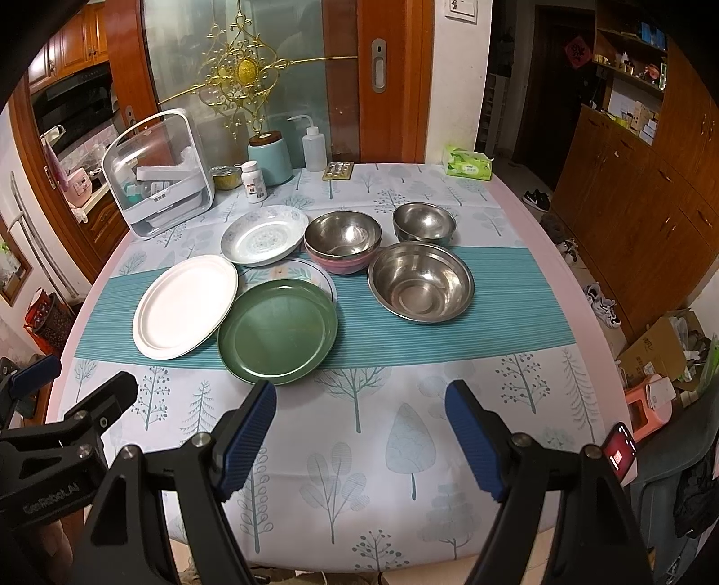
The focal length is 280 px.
point [355, 143] depth: 70.1 centimetres.
farther of point [209, 386] and the large bowl seen at [421, 282]: The large bowl seen at [421, 282].
viewer distance to the green plate seen at [277, 331]: 37.9 centimetres.
point [398, 173] camera range: 67.5 centimetres.
point [315, 483] depth (from camera): 26.1 centimetres.
point [461, 203] depth beyond point [446, 289]: 17.5 centimetres.
depth of point [170, 357]: 33.3 centimetres.
